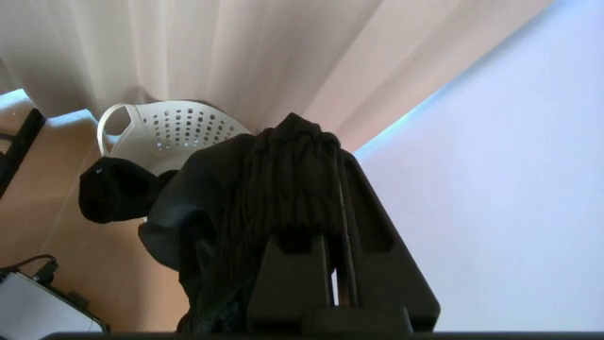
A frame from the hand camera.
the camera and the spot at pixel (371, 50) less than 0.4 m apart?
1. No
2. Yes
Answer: 1
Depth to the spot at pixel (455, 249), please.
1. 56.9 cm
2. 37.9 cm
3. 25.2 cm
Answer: 1
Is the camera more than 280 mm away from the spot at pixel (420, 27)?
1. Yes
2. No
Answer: 1
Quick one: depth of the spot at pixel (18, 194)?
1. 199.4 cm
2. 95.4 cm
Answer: 2
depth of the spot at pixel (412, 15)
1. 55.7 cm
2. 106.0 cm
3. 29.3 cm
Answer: 1
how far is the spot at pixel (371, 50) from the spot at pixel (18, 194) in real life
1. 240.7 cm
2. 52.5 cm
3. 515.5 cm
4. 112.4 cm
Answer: 4
